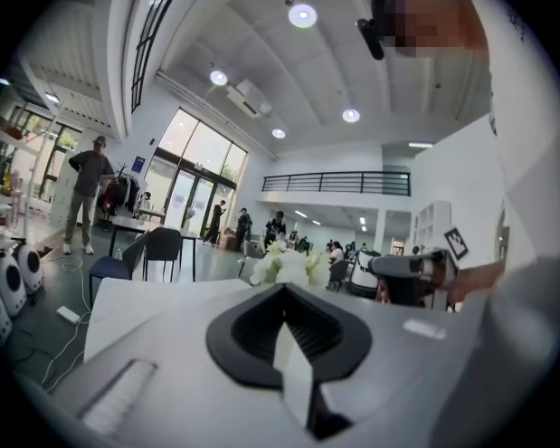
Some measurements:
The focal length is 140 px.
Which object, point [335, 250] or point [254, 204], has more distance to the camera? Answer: point [254, 204]
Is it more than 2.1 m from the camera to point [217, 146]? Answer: yep
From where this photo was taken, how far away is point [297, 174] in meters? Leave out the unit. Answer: 5.51
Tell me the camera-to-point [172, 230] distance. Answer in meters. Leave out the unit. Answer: 1.33
